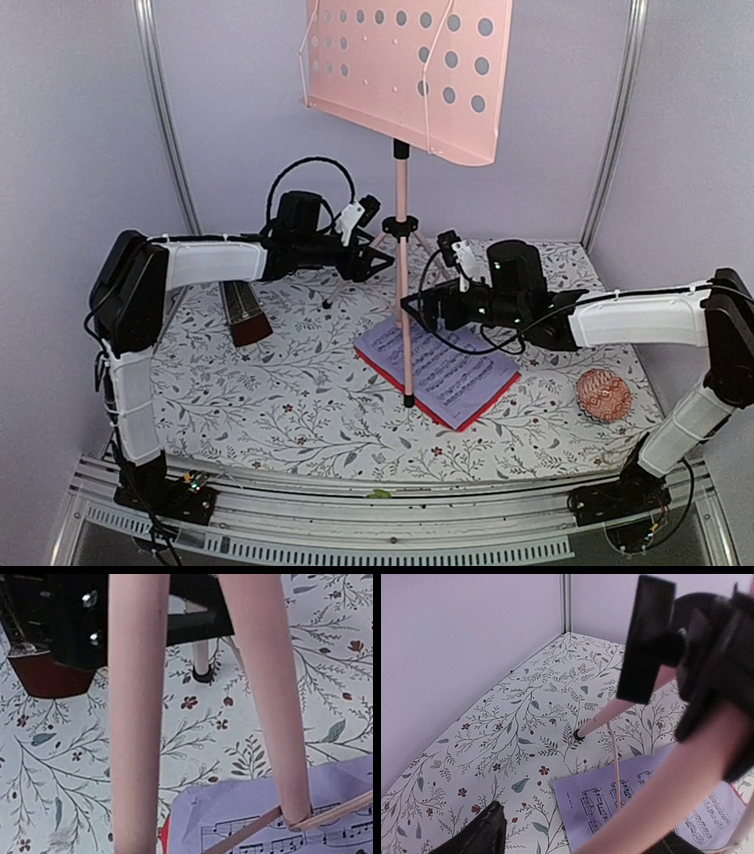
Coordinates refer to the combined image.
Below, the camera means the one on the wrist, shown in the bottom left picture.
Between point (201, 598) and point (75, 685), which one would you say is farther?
point (75, 685)

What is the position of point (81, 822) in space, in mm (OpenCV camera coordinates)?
(-92, 97, 335)

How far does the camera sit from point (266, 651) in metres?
0.12

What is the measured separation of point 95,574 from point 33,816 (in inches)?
11.45

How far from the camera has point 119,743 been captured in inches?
3.85

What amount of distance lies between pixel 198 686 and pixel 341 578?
0.23 meters

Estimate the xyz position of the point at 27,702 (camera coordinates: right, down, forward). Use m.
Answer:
(-0.198, -0.012, 0.465)

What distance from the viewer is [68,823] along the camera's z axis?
0.34 meters

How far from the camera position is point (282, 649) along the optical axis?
0.392ft

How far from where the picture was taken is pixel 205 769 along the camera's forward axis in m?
0.33

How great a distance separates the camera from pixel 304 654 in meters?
0.38

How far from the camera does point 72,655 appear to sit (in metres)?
0.16

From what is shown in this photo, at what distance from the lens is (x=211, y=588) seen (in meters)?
0.14

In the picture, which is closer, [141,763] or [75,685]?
[141,763]

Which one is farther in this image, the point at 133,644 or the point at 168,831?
the point at 168,831

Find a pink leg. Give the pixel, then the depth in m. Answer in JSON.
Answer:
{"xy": [135, 762], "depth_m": 0.099}

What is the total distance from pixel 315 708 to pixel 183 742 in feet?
0.40

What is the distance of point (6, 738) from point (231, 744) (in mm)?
268
